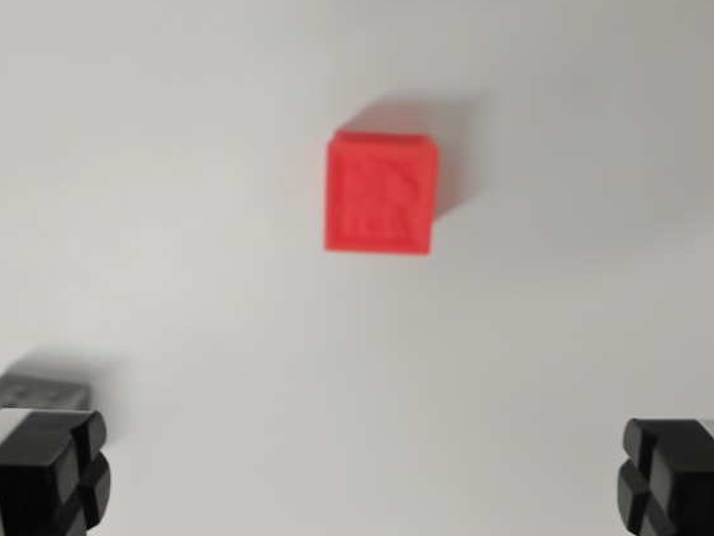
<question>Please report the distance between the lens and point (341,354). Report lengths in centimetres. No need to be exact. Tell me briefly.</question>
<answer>Along the camera's viewing axis, point (341,354) is 40 centimetres out.</answer>
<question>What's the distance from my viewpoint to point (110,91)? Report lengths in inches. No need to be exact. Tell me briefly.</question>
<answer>Point (110,91) has a depth from the camera of 14 inches.</answer>
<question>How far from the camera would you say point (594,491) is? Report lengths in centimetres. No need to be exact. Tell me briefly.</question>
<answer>The camera is separated from point (594,491) by 42 centimetres.</answer>
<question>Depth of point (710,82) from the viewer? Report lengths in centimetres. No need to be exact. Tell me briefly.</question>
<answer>The camera sees point (710,82) at a depth of 35 centimetres.</answer>
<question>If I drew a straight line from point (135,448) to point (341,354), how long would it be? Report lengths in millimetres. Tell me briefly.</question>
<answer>Taking depth into account, point (135,448) and point (341,354) are 150 millimetres apart.</answer>
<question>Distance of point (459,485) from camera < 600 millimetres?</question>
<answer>yes</answer>
